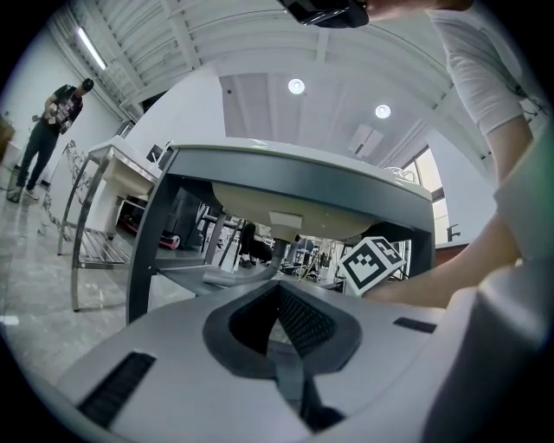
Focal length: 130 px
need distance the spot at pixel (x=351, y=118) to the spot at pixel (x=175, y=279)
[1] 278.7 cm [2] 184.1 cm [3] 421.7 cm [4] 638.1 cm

4

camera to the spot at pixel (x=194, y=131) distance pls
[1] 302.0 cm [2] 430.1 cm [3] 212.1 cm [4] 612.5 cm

3

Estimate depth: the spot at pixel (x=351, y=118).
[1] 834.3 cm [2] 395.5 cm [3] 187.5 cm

2

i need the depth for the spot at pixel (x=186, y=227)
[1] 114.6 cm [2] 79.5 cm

1

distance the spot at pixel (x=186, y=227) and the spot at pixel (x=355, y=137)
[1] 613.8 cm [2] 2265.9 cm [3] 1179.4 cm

1

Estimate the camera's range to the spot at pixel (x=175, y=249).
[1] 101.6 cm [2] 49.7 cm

1

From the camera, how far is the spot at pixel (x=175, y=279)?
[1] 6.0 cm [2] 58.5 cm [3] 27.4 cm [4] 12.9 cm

3

